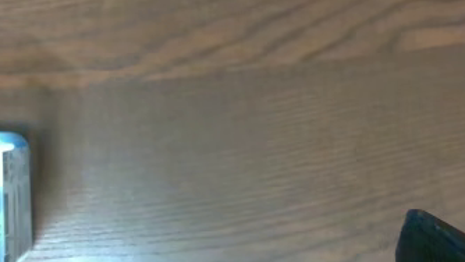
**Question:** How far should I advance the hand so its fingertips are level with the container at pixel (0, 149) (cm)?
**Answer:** 22.3 cm

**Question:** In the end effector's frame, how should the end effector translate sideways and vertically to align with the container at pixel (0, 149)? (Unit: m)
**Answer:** left: 0.136 m; down: 0.124 m

